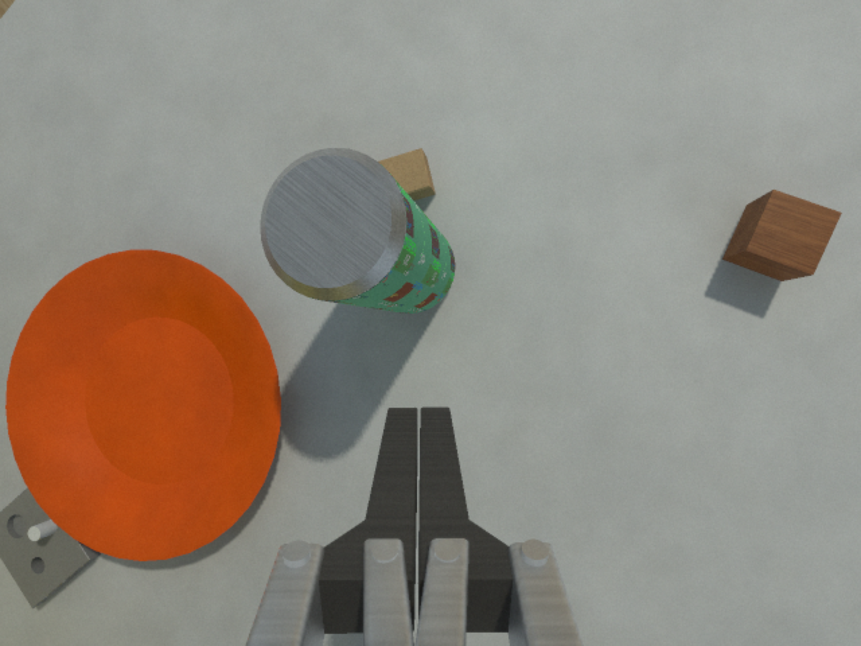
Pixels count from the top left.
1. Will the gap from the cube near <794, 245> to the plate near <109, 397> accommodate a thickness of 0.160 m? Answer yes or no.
Yes.
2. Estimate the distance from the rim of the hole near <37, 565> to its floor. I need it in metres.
0.008 m.
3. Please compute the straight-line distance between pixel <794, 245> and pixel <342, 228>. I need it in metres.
0.211 m.
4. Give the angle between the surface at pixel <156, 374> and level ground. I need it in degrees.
0°.
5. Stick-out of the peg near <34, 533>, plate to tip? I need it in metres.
0.012 m.
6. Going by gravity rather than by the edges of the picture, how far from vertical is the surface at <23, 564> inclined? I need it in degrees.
90°.
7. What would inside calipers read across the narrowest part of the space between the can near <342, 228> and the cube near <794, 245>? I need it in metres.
0.142 m.
